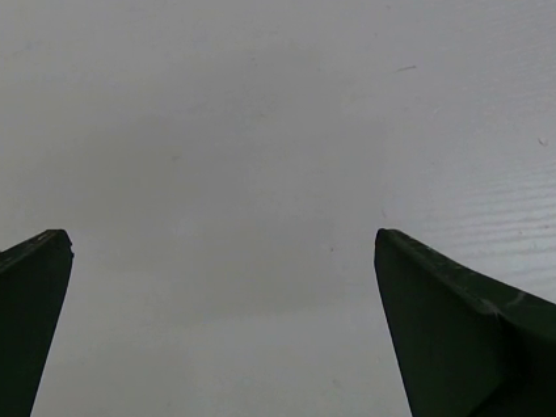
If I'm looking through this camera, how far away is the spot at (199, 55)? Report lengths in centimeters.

33.3

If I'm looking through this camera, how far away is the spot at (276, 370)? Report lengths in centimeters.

27.3

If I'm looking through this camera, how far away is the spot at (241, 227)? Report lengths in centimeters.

29.7

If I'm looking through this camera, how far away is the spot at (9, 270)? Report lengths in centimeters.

11.1

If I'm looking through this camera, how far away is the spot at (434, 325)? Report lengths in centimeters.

10.9

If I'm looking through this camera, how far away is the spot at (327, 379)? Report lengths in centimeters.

26.6

